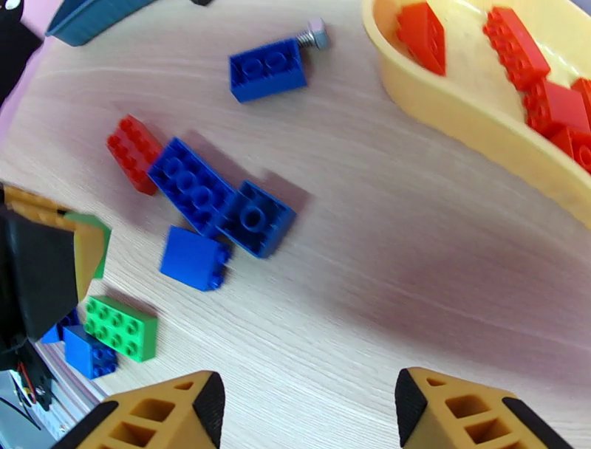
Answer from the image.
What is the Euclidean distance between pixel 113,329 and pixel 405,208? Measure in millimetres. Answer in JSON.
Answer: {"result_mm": 212}
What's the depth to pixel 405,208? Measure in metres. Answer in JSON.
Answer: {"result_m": 0.173}
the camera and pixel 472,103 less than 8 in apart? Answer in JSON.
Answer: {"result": true}
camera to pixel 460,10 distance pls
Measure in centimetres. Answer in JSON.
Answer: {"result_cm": 17.5}
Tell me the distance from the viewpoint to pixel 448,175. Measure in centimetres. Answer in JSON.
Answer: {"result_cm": 17.0}
